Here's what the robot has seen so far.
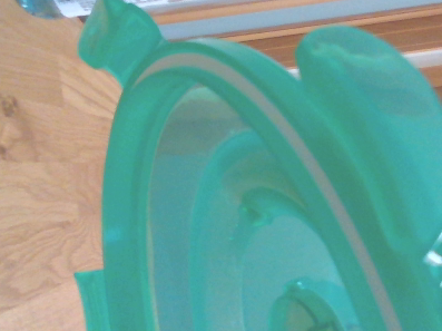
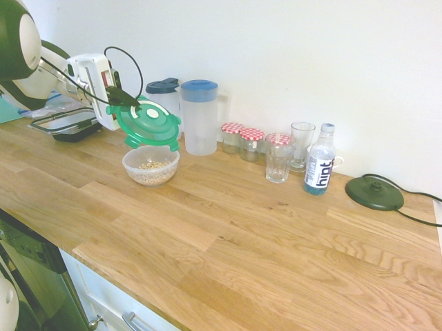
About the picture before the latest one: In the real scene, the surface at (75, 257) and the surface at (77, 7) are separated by 228 mm, point to point.
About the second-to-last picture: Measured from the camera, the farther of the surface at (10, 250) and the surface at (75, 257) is the surface at (75, 257).
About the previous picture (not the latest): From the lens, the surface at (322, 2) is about 925 mm away.
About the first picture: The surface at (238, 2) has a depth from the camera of 928 mm.
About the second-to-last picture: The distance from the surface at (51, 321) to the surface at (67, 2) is 265 mm.
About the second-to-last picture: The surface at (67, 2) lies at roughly 571 mm from the camera.
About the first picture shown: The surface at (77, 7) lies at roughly 578 mm from the camera.
